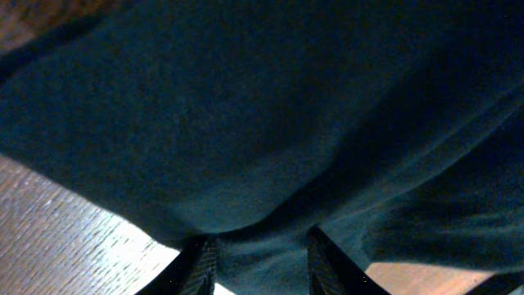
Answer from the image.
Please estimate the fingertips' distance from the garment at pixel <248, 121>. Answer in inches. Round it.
About 2 inches straight-line.
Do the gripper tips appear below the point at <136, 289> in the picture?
No.
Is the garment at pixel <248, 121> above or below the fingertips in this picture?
In the picture, the garment at pixel <248, 121> is above the fingertips.
